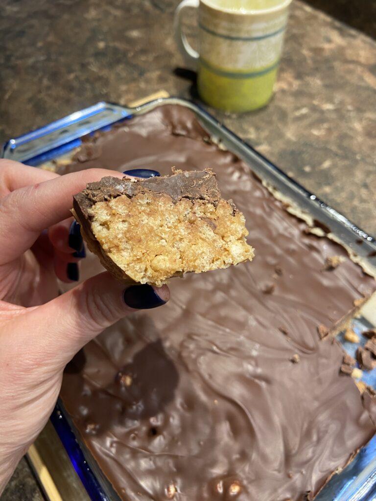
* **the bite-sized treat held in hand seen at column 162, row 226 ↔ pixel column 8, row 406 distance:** 8.6 cm
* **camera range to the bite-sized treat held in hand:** 18.0 cm
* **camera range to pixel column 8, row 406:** 19.8 cm
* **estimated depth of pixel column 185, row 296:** 25.7 cm
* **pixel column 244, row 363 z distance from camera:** 24.2 cm
